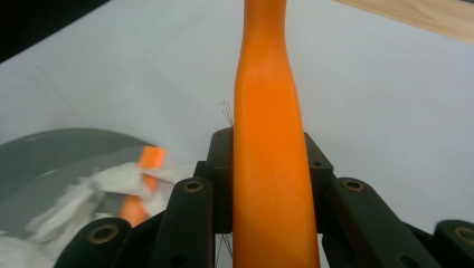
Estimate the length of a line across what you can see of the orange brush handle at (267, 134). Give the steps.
Actual span ≈ 2.4 cm
Opposite edges: (233, 135), (303, 133)
Span in pixels = √((303 − 233)² + (135 − 133)²) = 70 px
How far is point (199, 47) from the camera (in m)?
0.27
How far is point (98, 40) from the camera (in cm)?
30.6
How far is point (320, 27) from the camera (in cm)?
26.1
